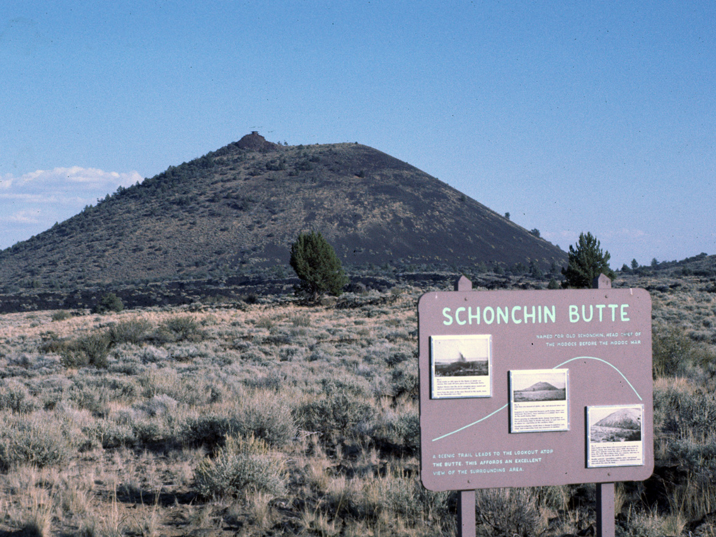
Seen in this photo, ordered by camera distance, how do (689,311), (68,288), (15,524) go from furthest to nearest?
1. (68,288)
2. (689,311)
3. (15,524)

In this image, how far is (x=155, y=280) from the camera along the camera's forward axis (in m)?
77.8

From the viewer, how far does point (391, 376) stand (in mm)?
10753

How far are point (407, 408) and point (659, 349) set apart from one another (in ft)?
20.9

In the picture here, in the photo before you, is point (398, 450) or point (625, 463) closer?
point (625, 463)

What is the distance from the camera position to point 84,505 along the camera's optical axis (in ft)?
15.3

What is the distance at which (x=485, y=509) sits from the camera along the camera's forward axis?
4.27 metres

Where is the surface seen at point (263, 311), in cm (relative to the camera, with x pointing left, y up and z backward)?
(627, -284, -3502)

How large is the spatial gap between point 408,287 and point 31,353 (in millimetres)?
41981

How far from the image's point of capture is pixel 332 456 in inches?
241

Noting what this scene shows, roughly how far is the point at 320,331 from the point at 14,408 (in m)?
14.1

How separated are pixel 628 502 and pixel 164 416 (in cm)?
594

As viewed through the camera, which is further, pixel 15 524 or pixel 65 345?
pixel 65 345

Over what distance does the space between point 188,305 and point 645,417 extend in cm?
4560

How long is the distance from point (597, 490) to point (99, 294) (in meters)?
63.6

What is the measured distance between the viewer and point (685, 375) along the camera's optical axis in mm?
10359

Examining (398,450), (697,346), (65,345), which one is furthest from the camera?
(65,345)

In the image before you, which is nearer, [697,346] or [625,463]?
[625,463]

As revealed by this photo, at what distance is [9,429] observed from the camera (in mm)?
6364

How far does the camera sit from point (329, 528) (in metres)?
4.10

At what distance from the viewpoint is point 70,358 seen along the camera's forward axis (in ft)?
46.1

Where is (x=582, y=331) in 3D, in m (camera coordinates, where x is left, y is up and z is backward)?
(-1.44, -0.41, -3.38)

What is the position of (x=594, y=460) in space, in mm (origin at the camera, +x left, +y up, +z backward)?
(-1470, -1194, -3286)
